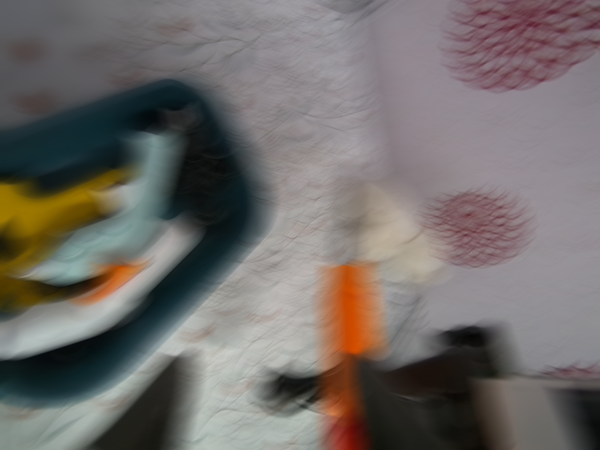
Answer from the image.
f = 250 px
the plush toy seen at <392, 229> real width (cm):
12.7
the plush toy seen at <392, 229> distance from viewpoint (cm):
45.5
